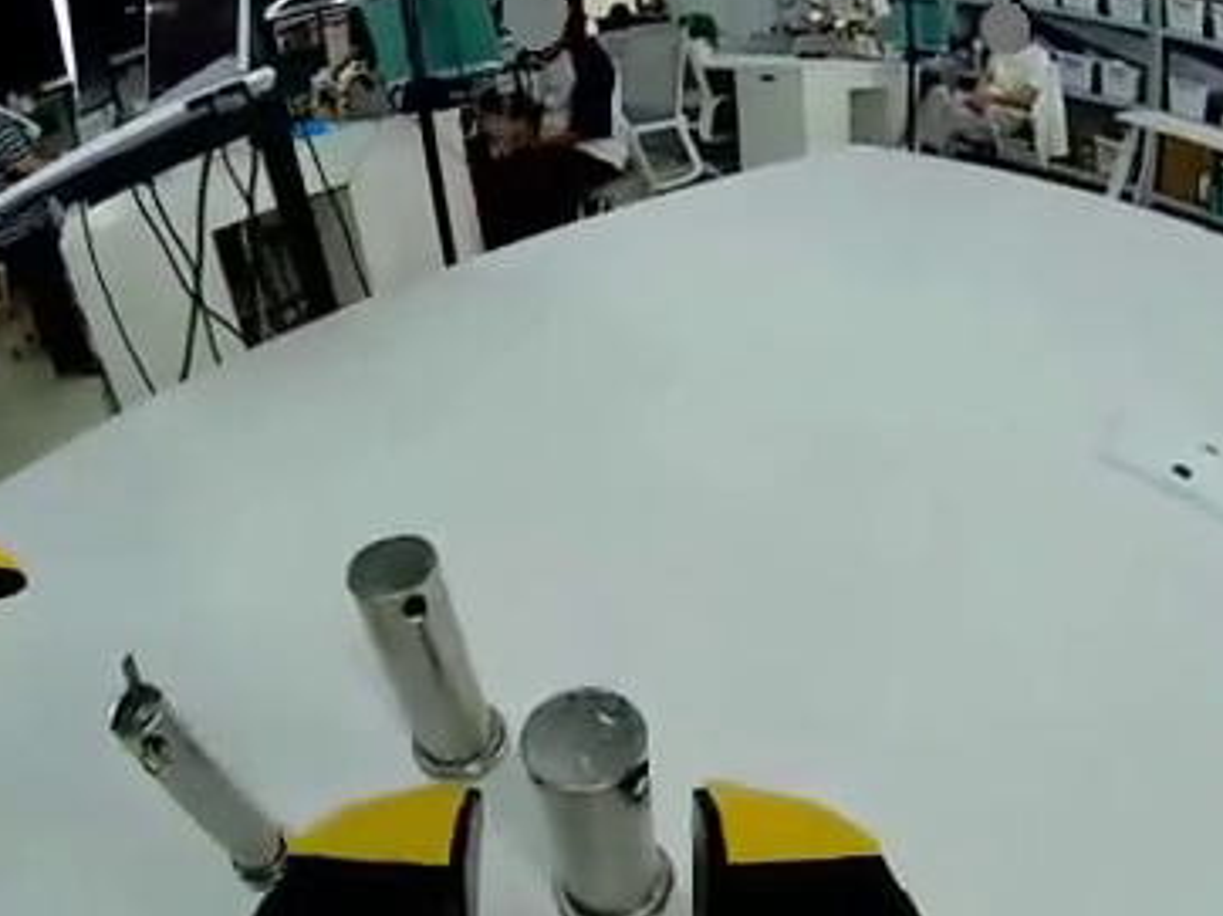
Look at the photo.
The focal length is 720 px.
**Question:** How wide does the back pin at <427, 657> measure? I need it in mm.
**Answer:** 18 mm

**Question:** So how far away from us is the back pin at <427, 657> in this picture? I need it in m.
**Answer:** 0.15 m

